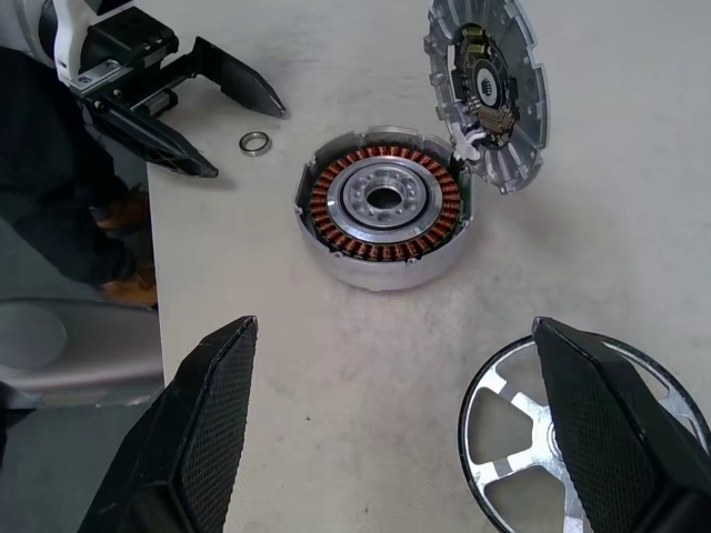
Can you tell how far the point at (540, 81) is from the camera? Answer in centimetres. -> 13 centimetres.
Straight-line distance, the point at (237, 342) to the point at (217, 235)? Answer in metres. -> 0.17 metres.
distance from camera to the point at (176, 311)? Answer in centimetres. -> 22 centimetres.
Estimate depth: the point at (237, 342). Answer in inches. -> 4 inches.
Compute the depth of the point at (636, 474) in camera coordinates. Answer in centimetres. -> 6 centimetres.
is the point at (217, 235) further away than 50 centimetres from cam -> No.
